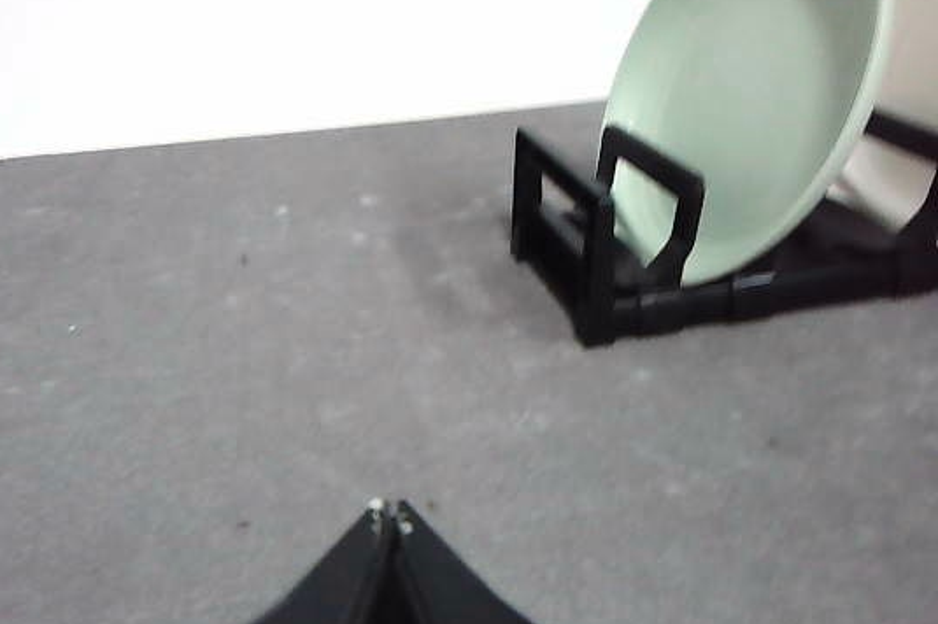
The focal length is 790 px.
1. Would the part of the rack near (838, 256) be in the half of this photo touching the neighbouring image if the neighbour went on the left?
no
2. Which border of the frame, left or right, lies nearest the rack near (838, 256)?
right
